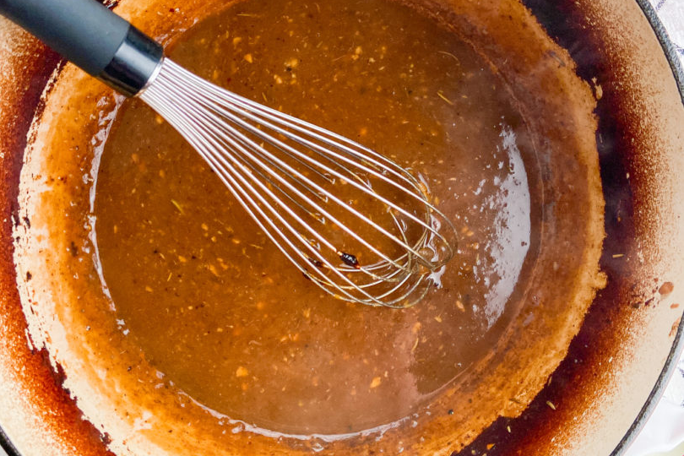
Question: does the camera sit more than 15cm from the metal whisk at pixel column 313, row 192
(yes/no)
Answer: Yes.

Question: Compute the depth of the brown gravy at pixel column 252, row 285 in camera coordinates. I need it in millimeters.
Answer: 358mm or so.

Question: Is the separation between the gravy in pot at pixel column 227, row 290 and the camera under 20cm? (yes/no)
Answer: No.

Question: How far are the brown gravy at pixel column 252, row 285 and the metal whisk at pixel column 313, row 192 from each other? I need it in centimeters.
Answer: approx 4.0cm

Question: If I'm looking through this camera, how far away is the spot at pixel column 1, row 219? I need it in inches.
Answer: It's roughly 13.0in from the lens.

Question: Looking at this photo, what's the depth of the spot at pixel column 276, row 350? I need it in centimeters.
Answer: It's roughly 36.0cm from the lens.

